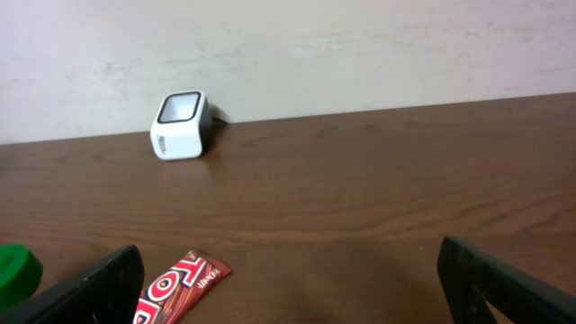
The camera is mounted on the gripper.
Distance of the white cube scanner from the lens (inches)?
About 18.8 in from the camera.
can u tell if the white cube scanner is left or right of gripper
Left, judging by the image.
